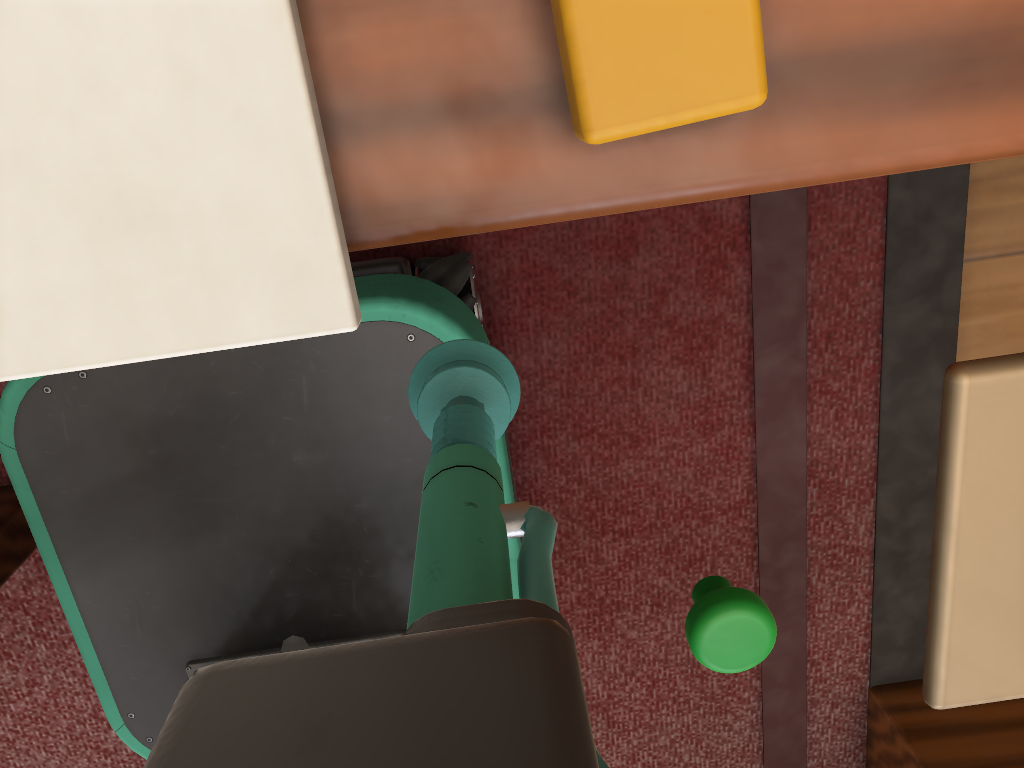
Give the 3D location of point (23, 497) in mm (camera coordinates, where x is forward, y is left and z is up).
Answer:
(788, 489, -114)

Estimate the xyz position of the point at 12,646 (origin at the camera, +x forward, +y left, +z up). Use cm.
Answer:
(112.1, 71.1, -37.4)

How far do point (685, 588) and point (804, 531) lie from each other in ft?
0.61

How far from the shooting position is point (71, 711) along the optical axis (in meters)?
1.17

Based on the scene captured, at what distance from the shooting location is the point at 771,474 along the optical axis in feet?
3.55

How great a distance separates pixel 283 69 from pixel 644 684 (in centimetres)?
116.9

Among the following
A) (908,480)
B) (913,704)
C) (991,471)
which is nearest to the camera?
(991,471)

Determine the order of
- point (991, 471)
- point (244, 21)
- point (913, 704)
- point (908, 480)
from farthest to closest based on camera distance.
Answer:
point (913, 704)
point (908, 480)
point (991, 471)
point (244, 21)

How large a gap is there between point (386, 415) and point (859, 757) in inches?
40.61

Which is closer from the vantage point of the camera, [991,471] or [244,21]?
[244,21]

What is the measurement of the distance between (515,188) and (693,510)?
0.94m

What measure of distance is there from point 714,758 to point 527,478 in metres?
0.60

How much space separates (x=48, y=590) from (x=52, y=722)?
0.769ft

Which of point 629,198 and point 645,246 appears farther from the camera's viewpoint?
point 645,246

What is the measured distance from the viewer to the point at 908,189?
37.61 inches

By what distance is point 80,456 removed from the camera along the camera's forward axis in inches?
30.52

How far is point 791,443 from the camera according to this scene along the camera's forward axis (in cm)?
106.6

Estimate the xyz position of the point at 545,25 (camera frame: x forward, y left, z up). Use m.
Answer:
(0.214, -0.009, 0.098)

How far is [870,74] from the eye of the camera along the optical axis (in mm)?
223

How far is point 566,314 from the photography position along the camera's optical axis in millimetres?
993

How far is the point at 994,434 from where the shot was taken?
0.836 ft

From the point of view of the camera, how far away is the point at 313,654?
0.204ft

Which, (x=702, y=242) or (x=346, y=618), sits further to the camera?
(x=702, y=242)
